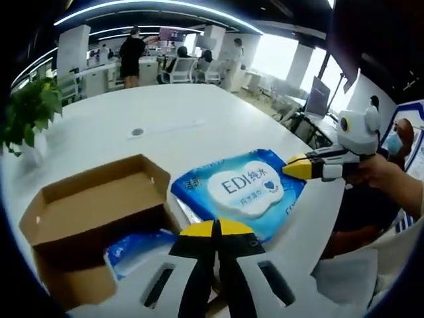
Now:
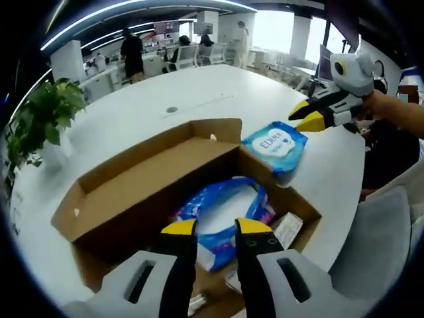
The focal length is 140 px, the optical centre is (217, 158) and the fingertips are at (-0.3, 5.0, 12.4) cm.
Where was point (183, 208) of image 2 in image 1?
[110, 247]
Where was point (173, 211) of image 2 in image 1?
[105, 246]
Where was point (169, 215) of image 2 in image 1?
[103, 248]
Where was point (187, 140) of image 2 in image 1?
[135, 174]
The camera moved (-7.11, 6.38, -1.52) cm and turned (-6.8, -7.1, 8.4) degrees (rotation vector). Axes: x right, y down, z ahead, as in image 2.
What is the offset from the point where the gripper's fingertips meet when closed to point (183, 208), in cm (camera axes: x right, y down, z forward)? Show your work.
In image 1: (110, 247)
Lens distortion: too large to triangulate
Depth ≈ 17.3 cm
Right of the camera ≈ -4.4 cm
Down from the camera ≈ 6.6 cm
From the fingertips = (right, down, depth) − fingertips = (-4.4, 6.6, 17.3) − (-0.3, 5.0, 12.4) = (-4.1, 1.6, 4.9) cm
If I closed now, would that point be between the fingertips? no
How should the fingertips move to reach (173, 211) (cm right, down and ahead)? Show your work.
In image 1: (105, 246)
Lens distortion: too large to triangulate
Depth ≈ 17.9 cm
Right of the camera ≈ -6.0 cm
Down from the camera ≈ 7.5 cm
From the fingertips = (right, down, depth) − fingertips = (-6.0, 7.5, 17.9) − (-0.3, 5.0, 12.4) = (-5.7, 2.5, 5.5) cm
If I closed now, would that point be between the fingertips? no
